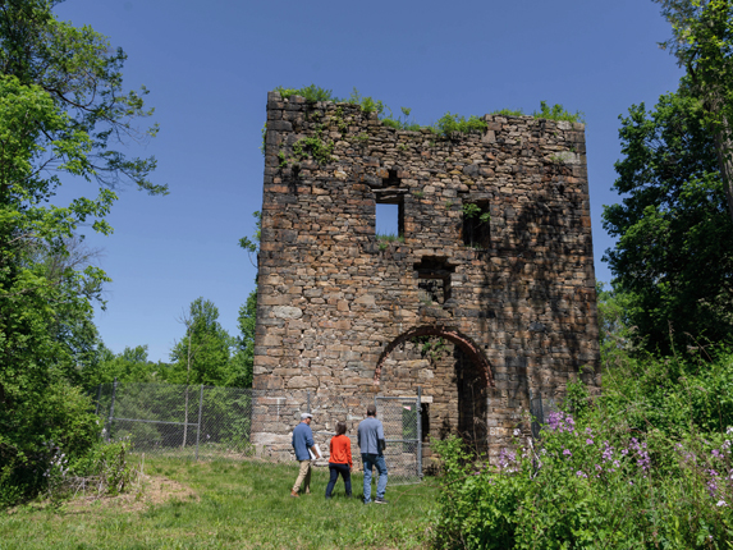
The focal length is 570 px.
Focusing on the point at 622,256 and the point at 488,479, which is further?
the point at 622,256

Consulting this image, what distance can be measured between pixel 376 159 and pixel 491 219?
9.69ft

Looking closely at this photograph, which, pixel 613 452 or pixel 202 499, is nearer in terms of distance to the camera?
pixel 613 452

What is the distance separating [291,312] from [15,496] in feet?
17.7

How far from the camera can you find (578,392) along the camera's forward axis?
9.80 m

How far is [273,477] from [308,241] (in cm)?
481

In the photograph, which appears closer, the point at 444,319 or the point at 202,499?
the point at 202,499

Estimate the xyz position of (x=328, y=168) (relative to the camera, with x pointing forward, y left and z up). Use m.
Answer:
(12.41, 0.83, 2.33)

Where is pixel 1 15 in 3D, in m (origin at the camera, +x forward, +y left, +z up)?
(12.21, 7.62, 5.43)

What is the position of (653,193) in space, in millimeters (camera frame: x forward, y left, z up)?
(17518, -9063, 2570)

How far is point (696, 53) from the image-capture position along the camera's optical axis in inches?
438

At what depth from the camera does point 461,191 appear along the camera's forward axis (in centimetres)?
1288

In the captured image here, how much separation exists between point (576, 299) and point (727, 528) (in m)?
9.66

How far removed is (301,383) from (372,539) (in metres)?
5.79

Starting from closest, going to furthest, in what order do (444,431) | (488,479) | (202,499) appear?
(488,479), (202,499), (444,431)

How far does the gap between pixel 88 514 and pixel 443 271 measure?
26.3ft

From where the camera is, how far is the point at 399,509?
7519 millimetres

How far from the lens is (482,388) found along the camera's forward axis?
12336 mm

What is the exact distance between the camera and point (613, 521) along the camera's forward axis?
12.5 ft

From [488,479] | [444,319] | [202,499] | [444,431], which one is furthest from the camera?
[444,431]

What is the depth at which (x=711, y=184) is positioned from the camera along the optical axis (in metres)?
15.4

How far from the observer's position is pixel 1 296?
777 centimetres

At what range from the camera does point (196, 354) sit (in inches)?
1272
